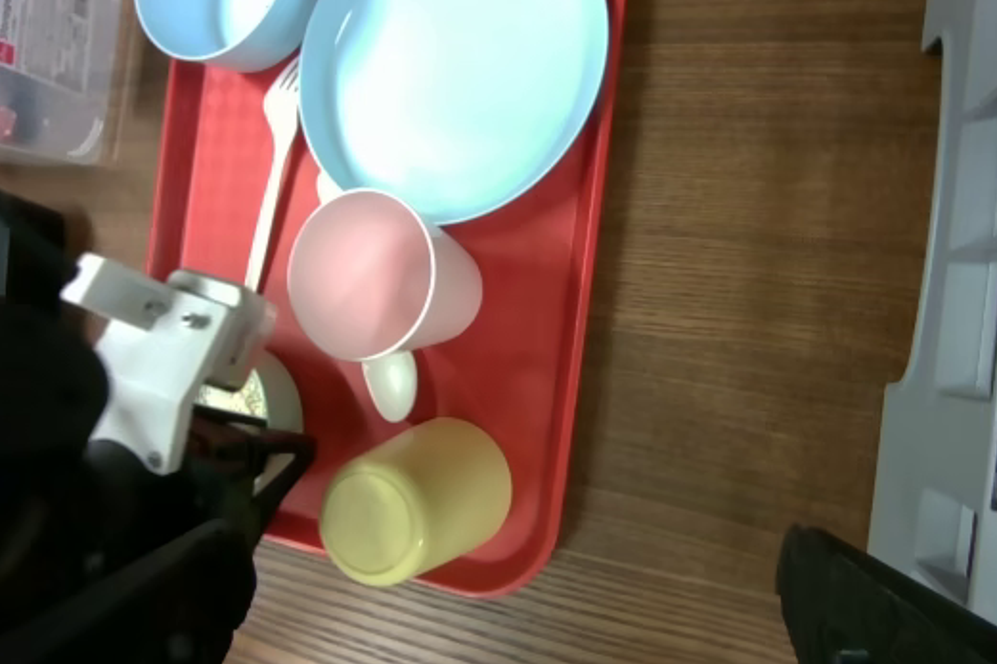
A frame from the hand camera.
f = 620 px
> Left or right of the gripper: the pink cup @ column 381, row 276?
left
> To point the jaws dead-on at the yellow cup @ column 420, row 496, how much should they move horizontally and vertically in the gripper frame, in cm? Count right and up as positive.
[-4.1, -10.6]
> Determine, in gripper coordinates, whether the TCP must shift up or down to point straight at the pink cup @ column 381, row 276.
down
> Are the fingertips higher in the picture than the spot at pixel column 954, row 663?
yes
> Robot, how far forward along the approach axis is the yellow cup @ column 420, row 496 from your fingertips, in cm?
14.0
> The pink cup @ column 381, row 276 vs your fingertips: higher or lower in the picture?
higher
